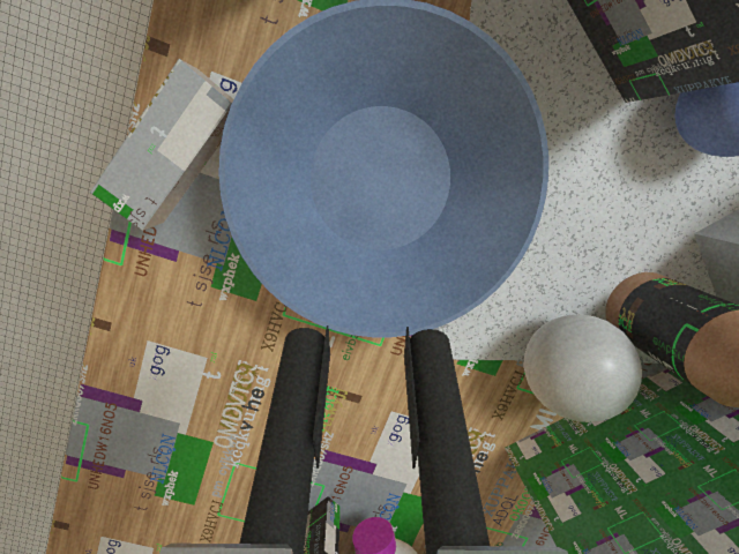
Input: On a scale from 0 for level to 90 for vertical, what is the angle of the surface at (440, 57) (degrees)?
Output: 47
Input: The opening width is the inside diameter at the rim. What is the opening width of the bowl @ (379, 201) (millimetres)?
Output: 166
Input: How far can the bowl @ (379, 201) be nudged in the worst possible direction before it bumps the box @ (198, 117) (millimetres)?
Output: 14
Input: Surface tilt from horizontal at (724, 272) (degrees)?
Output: 90
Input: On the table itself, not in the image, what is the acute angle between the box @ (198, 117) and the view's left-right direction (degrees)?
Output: 50
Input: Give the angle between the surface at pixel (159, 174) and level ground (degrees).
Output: 0
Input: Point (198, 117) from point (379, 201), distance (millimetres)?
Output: 111
